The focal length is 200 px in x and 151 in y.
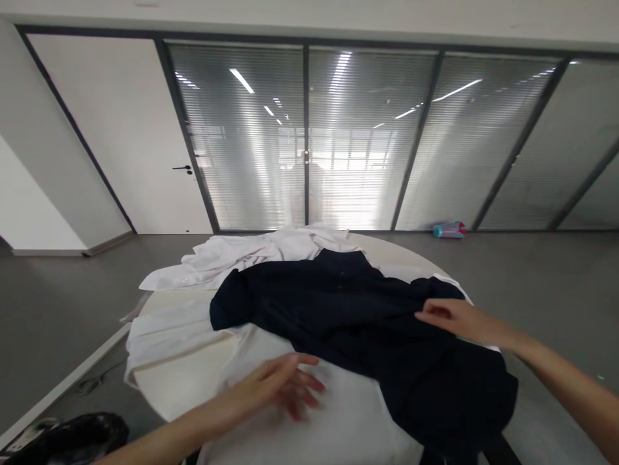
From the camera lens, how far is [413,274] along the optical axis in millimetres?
559

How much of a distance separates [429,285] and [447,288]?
4.1 cm

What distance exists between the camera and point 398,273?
0.567m

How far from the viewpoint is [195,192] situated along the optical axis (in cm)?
219.6

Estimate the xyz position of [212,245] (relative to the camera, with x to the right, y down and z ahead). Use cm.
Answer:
(-31.9, 5.6, 68.6)

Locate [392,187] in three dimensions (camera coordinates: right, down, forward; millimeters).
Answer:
(956, -675, 2291)

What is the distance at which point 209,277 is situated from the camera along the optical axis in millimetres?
570

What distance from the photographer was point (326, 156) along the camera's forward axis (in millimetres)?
5547

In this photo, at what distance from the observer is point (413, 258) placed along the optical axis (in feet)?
2.174

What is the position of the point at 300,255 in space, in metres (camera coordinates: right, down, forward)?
(-0.027, 0.090, 0.616)

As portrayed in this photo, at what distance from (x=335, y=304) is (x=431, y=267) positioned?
1.219 ft

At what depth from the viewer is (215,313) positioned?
436 mm

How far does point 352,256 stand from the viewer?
0.624 m

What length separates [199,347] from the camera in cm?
37.6
